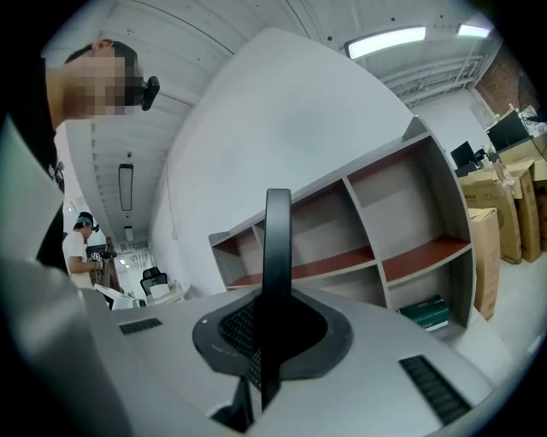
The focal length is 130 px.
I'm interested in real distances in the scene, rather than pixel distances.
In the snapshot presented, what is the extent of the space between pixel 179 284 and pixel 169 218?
859 millimetres

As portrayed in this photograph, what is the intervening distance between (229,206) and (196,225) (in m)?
0.479

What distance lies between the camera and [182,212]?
3.686 feet

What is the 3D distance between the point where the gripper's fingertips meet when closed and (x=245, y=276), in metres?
0.587

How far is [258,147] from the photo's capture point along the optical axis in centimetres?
56.6

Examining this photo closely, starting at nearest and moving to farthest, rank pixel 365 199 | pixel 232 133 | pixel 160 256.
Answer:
pixel 365 199
pixel 232 133
pixel 160 256

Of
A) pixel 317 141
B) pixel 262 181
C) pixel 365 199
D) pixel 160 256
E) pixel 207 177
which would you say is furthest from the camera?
pixel 160 256

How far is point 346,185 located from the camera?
270mm

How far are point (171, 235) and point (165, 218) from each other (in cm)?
38.4

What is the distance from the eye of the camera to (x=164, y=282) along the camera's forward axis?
1787 millimetres

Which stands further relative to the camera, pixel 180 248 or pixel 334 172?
pixel 180 248

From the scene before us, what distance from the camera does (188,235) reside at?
1.064m

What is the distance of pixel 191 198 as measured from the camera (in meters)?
0.989

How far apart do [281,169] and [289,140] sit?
4.99 inches

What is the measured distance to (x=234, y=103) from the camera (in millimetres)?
656

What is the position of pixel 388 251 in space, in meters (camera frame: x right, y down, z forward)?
(0.355, 0.101, 0.320)

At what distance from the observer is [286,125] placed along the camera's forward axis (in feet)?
1.573

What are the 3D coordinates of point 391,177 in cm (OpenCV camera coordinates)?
(35.7, -12.8, 30.3)

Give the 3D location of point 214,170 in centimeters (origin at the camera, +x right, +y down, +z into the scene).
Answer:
(-39.8, -32.3, 77.6)

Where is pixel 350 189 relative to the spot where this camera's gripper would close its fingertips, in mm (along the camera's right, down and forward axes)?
(180, -120, 159)

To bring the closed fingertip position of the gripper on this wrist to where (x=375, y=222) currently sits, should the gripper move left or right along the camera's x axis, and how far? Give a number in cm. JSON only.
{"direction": "right", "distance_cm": 32.0}

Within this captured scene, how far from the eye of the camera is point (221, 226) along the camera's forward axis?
0.752 metres

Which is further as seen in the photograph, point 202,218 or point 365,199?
point 202,218

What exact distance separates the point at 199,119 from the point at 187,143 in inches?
11.08

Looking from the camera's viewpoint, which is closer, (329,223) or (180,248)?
(329,223)

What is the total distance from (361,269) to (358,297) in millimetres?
111

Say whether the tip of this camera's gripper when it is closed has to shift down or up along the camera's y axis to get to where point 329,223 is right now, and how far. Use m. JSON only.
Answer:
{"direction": "up", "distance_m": 0.039}
